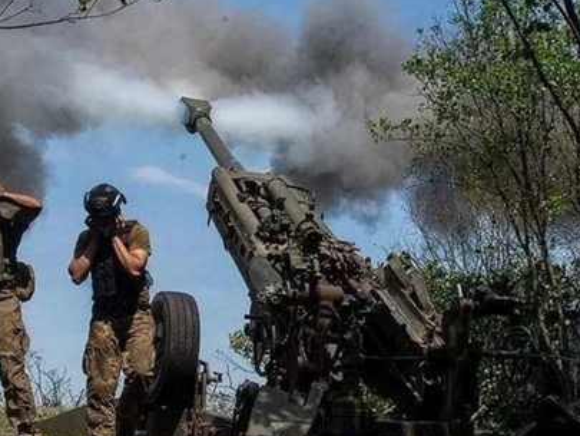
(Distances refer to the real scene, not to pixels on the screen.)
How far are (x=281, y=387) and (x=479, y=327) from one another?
424 centimetres

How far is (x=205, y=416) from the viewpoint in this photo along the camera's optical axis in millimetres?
8565

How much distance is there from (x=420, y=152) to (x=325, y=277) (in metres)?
5.50

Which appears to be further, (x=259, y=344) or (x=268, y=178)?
(x=268, y=178)

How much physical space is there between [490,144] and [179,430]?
5958mm

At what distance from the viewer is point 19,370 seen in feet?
25.8

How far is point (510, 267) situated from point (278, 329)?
5731 mm

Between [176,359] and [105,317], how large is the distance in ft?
1.74

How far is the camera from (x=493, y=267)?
14383mm

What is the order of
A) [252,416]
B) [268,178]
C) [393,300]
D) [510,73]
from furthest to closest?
[510,73] > [268,178] > [393,300] > [252,416]

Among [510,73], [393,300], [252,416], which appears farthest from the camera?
[510,73]

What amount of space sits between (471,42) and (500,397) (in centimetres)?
439

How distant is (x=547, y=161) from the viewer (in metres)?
13.3

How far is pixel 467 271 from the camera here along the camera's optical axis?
14.9 metres

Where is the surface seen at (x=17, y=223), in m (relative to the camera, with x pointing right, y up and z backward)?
(-1.67, -0.03, -8.03)

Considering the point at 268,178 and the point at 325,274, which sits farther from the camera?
the point at 268,178

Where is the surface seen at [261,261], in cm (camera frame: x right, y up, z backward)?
(-21, -31, -944)

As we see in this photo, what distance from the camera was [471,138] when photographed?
1357 cm

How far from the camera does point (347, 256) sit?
890 cm

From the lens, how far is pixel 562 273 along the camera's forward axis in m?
13.4

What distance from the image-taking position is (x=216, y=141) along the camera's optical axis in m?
11.5

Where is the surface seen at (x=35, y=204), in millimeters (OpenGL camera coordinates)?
(-1563, 83, -8028)
